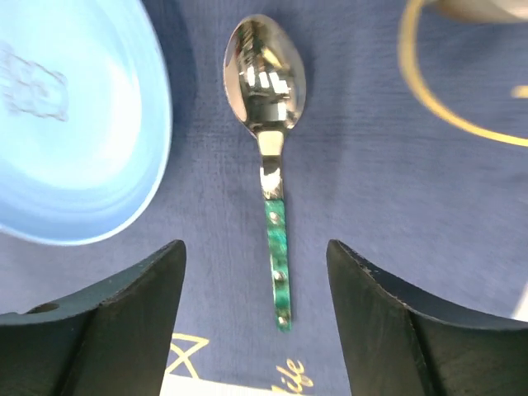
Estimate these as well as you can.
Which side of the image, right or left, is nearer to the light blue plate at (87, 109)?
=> left
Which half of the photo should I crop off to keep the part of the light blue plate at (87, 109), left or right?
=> right
